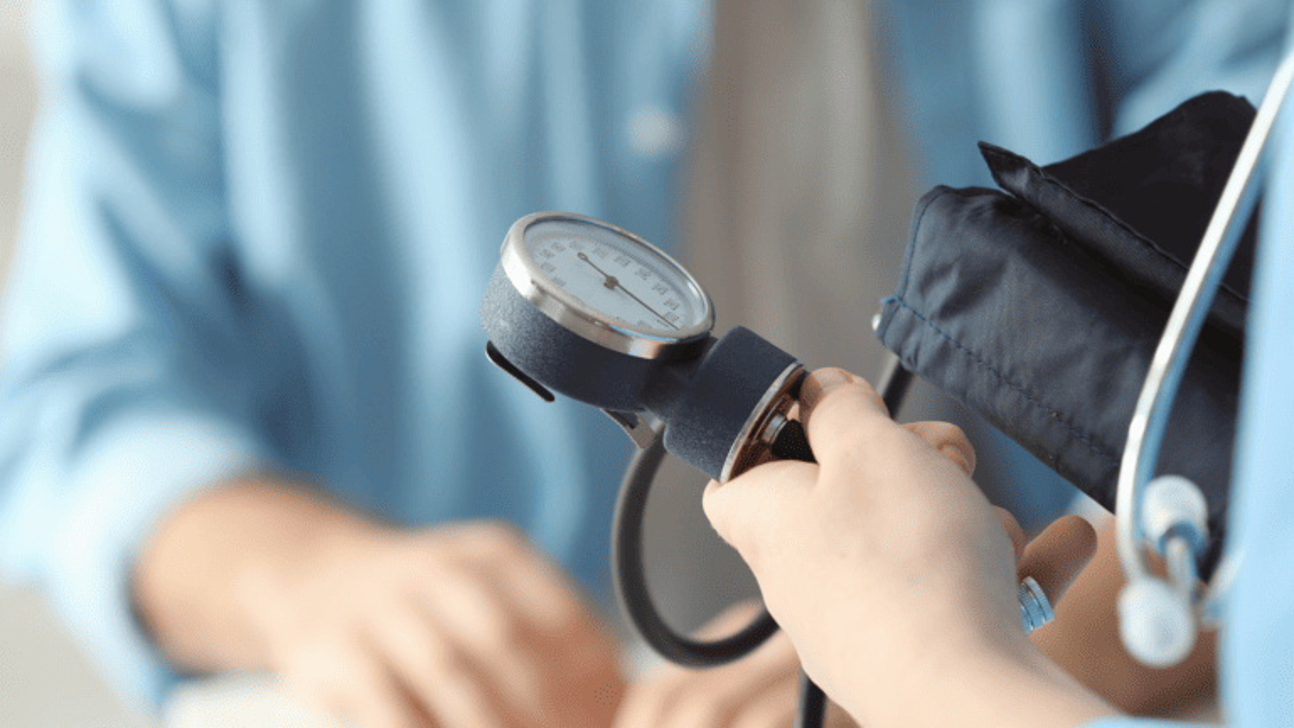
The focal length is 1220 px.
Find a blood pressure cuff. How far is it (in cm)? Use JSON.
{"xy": [1082, 299], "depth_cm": 31.1}
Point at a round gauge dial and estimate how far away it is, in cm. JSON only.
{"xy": [615, 277], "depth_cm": 35.5}
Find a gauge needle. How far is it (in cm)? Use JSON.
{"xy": [615, 283], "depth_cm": 35.2}
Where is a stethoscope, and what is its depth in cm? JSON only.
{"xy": [1176, 494], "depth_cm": 27.9}
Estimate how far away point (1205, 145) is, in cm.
35.3
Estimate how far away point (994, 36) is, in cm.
48.8
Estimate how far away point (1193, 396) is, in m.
0.301
